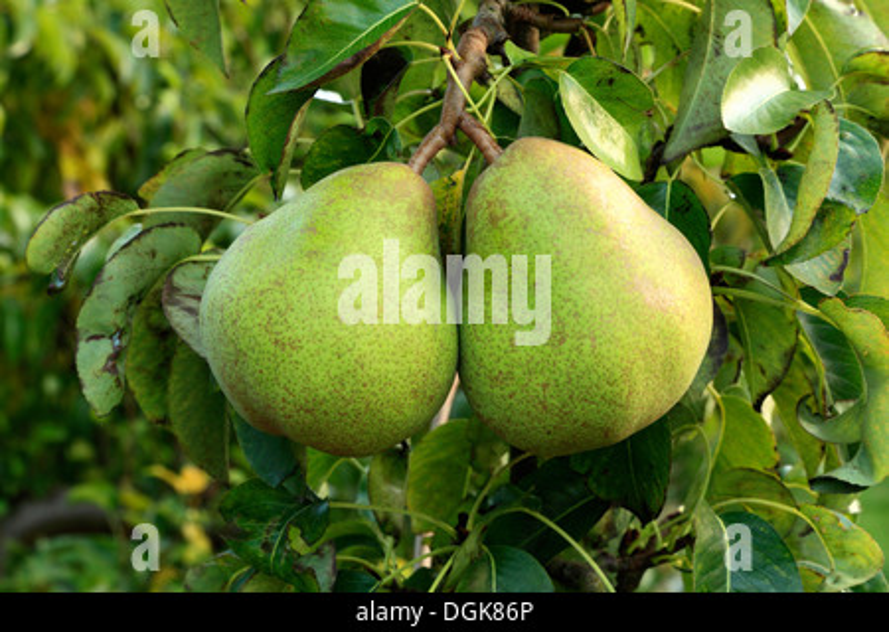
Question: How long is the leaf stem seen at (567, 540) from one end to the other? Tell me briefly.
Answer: I make the leaf stem seen at (567, 540) about 44 millimetres.

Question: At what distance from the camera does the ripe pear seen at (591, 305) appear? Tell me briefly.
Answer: Looks like 399 millimetres.

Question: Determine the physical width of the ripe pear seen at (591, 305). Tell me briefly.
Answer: 69 millimetres

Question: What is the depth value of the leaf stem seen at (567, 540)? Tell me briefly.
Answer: Depth: 488 millimetres.

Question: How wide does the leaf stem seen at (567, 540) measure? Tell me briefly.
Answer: About 2 millimetres.

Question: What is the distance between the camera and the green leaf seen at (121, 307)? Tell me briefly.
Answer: Roughly 484 millimetres from the viewpoint.

